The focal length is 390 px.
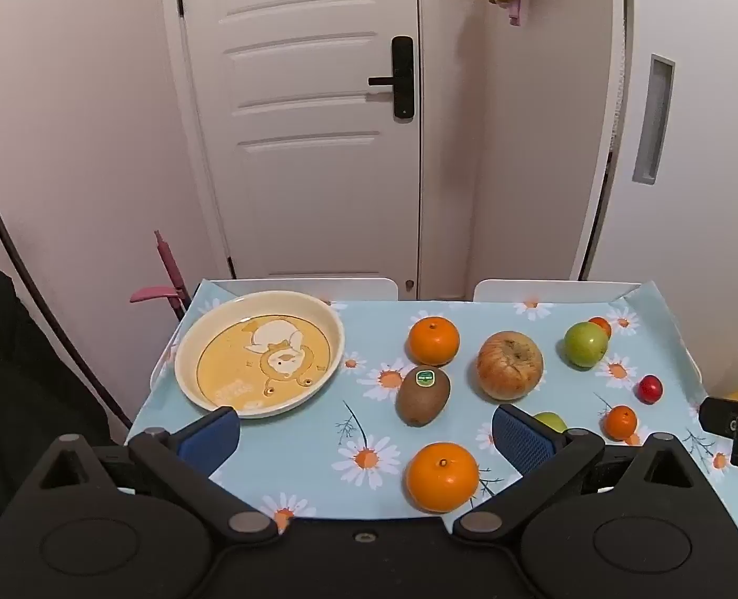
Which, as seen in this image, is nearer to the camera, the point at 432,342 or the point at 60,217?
the point at 432,342

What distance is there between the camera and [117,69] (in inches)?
31.25

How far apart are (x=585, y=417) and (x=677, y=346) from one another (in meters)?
0.182

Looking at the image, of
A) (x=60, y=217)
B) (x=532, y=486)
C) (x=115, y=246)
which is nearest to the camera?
(x=532, y=486)

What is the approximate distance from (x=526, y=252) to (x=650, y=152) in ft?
1.290

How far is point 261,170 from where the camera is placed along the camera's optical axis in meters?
1.323

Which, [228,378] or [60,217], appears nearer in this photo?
[228,378]

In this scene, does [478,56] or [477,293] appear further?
[478,56]

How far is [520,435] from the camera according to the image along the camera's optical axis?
118 millimetres

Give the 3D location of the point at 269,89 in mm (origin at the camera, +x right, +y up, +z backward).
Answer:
(-327, 701, -1146)

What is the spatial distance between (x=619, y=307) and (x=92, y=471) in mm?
620

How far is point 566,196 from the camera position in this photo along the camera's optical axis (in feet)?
1.924

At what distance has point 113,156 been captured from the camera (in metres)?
0.860

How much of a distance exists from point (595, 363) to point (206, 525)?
18.30 inches

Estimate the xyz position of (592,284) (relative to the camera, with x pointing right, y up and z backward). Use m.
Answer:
(0.323, 0.025, -0.503)

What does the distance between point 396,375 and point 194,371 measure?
240mm

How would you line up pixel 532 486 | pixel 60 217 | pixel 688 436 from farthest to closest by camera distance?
pixel 60 217 > pixel 688 436 > pixel 532 486

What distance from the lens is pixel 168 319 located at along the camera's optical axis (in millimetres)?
1203

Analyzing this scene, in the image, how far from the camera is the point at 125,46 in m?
0.797

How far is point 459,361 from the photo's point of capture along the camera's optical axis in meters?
0.451

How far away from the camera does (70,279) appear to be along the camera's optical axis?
0.734 meters

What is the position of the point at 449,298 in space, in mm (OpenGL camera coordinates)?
(341, 3, -1642)

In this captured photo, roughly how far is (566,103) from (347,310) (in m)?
0.495
